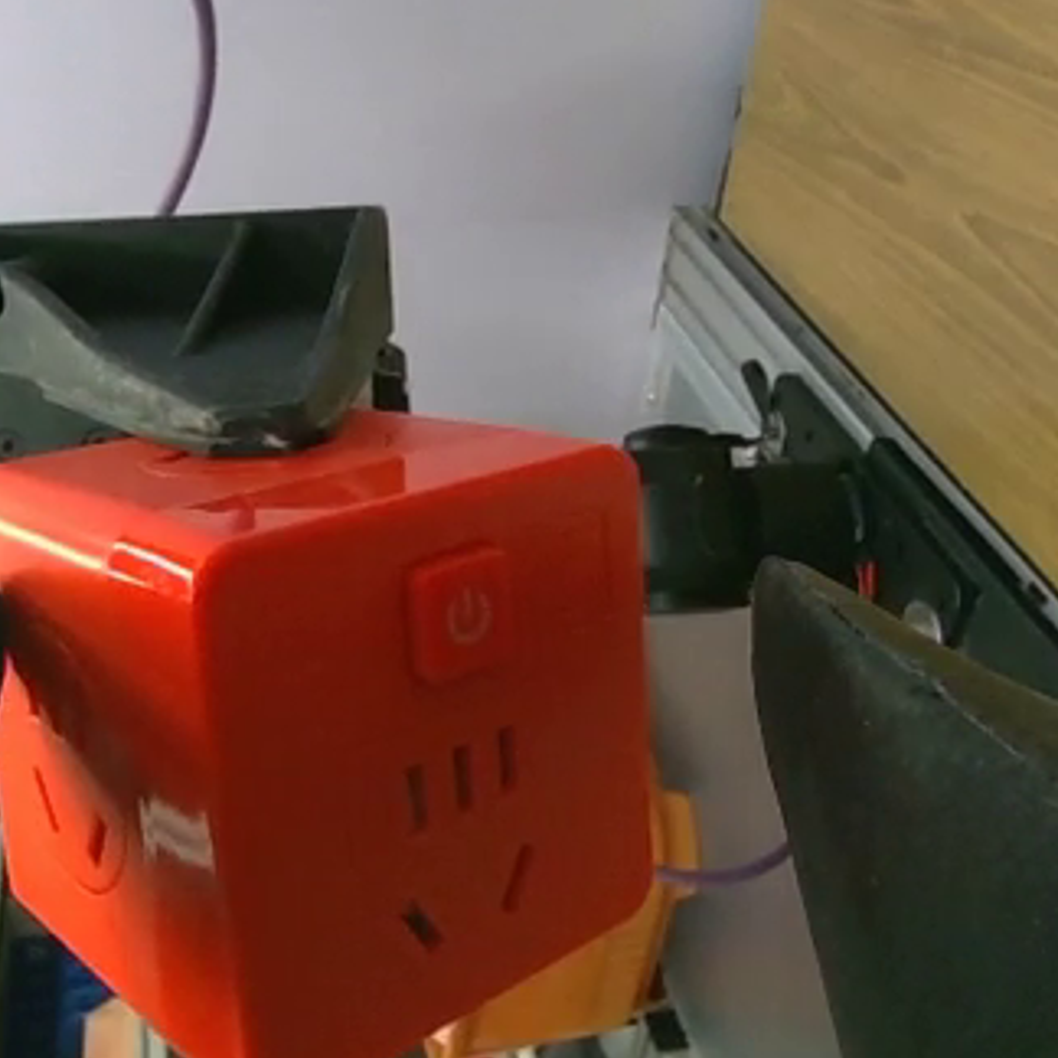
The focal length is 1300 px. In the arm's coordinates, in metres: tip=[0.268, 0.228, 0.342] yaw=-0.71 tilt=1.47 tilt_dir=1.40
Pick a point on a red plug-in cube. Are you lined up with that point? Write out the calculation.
Red plug-in cube: at (324, 720)
Going straight down, the gripper lands: right of the picture
Gap right in the picture ≈ 0.025 m (measured parallel to the ground, though from here the point appears left of the landing spot)
Gap up in the picture ≈ -0.013 m
Picture right, in the arm's axes = (cos(yaw), sin(yaw)) = (cos(-0.71), sin(-0.71)) = (0.758, -0.652)
Picture up, in the arm's axes = (-sin(yaw), cos(yaw)) = (0.652, 0.758)
Move = gap right * picture right + gap up * picture up = 0.025 * (0.758, -0.652) + (-0.013) * (0.652, 0.758) = (0.010, -0.026) m
New position = tip + move = (0.268, 0.228) + (0.010, -0.026) = (0.278, 0.202) m
Distance to move = sqrt(0.010^2 + (-0.026)^2) = 0.028 m
Lined up (within 0.02 m)? 0.028 >= 0.02, so no
